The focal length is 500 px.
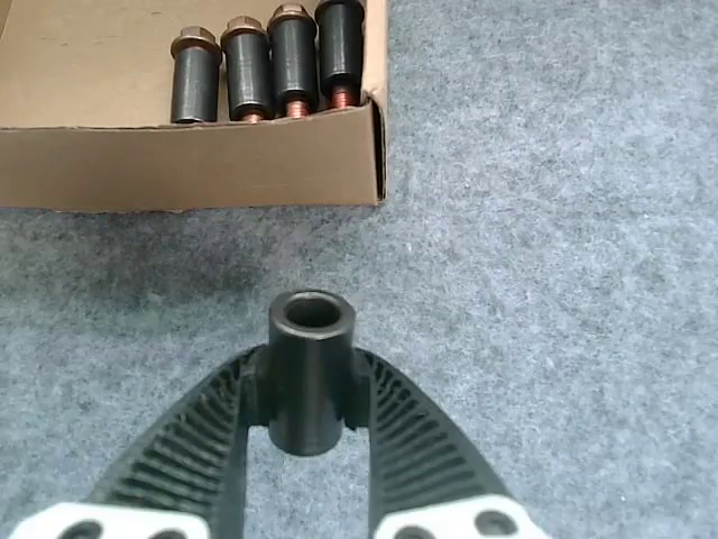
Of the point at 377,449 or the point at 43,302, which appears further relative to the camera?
the point at 43,302

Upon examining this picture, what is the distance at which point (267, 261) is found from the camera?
8.02 inches

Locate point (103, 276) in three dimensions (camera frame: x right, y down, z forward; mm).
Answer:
(-107, 3, 207)

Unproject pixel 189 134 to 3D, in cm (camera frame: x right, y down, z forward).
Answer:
(-5.1, -3.9, 14.5)

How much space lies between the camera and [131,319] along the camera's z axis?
20.0cm

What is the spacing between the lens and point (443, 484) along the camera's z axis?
8.4 centimetres

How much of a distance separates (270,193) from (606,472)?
15.1 centimetres

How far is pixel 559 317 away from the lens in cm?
18.7

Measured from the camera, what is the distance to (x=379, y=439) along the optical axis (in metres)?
0.095

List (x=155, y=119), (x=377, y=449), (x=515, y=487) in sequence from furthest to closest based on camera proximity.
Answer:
(x=155, y=119), (x=515, y=487), (x=377, y=449)

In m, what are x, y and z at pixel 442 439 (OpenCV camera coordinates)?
(0.014, 0.031, 0.094)

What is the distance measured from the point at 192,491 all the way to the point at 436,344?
0.390 feet

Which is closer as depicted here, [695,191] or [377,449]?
[377,449]

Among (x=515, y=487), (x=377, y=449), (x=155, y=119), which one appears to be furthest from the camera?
(x=155, y=119)

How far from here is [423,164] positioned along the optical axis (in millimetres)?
214

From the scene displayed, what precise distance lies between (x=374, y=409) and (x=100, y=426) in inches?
5.20

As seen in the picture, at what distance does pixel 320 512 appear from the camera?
0.171m

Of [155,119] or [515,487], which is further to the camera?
[155,119]

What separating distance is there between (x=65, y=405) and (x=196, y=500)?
0.462ft

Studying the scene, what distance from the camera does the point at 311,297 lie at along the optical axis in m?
0.116

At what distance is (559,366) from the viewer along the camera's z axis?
0.181 meters

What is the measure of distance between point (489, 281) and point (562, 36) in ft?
0.410

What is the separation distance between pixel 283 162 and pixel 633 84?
160mm
